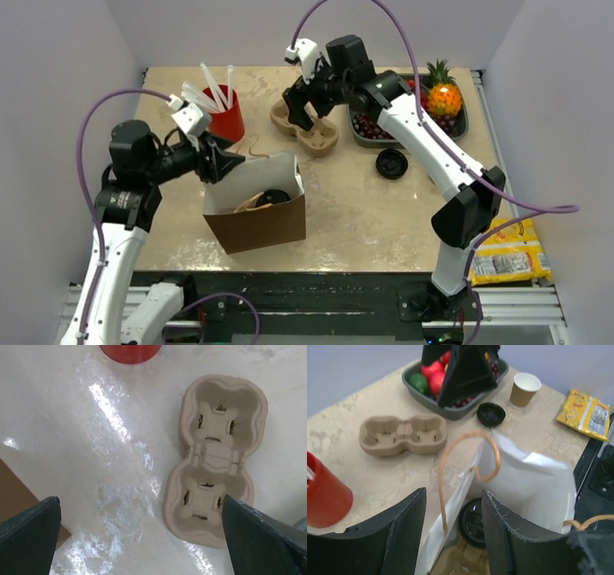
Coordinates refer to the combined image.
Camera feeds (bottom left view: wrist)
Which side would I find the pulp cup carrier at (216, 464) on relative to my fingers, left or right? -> The pulp cup carrier at (216, 464)? right.
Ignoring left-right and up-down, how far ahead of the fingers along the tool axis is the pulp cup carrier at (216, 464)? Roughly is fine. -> 0.15 m more.
